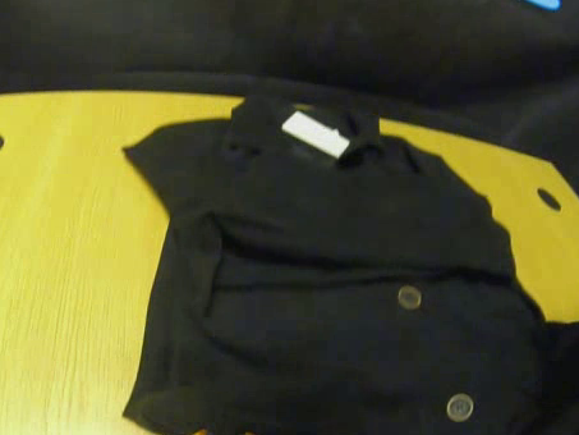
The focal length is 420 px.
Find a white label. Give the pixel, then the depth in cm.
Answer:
(316, 133), 48.3 cm

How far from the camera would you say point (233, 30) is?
0.607 meters

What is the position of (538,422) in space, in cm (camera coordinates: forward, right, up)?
(24.2, 21.1, -17.3)

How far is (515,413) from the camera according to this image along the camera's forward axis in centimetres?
25.2

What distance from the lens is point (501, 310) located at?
1.080 ft

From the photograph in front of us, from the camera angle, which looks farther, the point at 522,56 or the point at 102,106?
the point at 522,56

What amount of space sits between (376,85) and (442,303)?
570 millimetres

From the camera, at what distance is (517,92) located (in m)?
0.790

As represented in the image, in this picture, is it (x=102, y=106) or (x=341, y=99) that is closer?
(x=102, y=106)

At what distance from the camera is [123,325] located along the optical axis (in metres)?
0.244

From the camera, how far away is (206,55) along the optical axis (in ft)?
2.080

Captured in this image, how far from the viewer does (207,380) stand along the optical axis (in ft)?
0.737

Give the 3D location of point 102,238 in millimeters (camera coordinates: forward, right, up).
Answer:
(294, -146, -16)

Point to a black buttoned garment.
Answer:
(350, 320)

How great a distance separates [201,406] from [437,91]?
801 millimetres

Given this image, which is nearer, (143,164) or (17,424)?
(17,424)

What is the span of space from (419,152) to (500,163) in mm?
203

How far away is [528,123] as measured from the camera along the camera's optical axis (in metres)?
0.863
